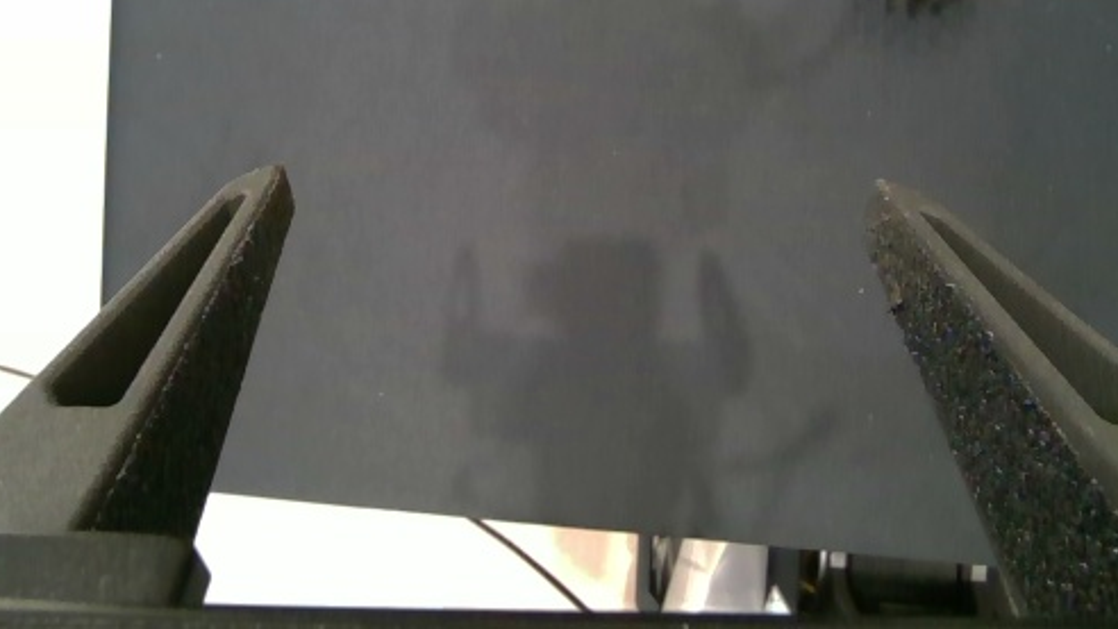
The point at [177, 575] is 275 mm above the work surface.
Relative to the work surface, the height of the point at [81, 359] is 257 mm.
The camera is 333 mm above the work surface.
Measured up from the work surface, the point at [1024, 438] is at 242 mm.
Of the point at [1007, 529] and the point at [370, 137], the point at [1007, 529] is higher.
